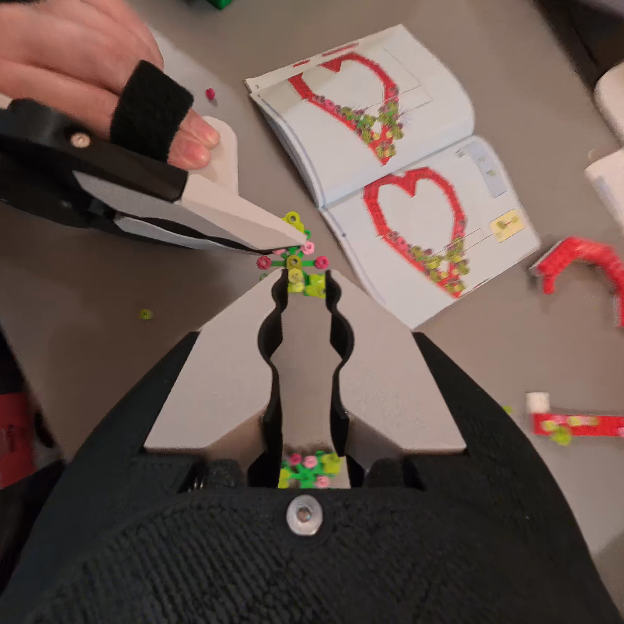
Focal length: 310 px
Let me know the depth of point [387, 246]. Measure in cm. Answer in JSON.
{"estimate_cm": 25.8}
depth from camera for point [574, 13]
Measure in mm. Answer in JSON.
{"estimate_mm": 331}
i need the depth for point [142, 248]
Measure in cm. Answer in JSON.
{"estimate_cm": 22.6}
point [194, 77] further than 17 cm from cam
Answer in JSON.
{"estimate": true}
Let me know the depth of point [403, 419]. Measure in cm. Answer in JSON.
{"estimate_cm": 7.1}
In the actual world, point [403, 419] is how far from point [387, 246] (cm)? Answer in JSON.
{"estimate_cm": 20.8}
